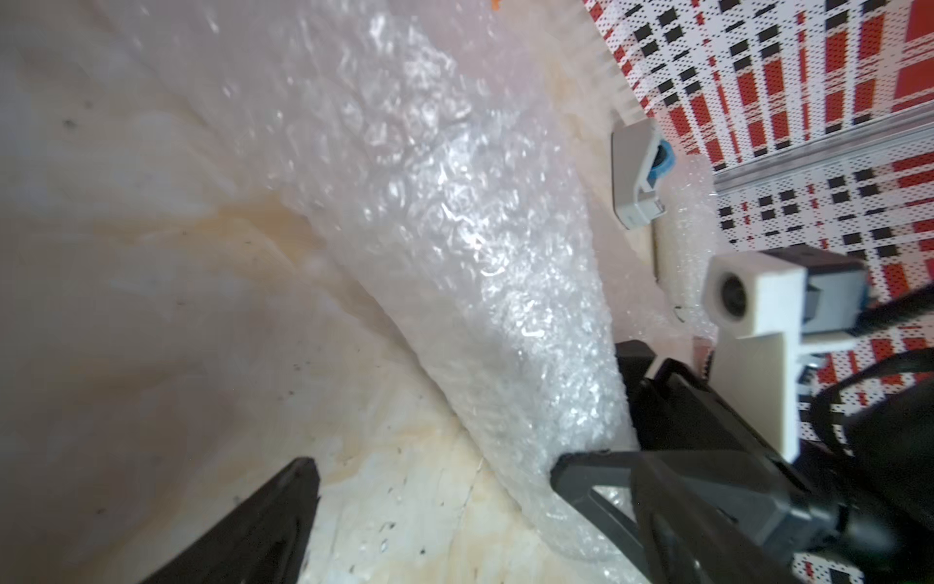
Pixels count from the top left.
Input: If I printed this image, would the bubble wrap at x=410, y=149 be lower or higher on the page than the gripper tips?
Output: In the image, the bubble wrap at x=410, y=149 appears higher than the gripper tips.
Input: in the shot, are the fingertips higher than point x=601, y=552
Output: Yes.
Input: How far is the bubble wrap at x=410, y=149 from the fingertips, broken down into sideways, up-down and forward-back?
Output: Move 16 mm left, 79 mm up and 34 mm forward.
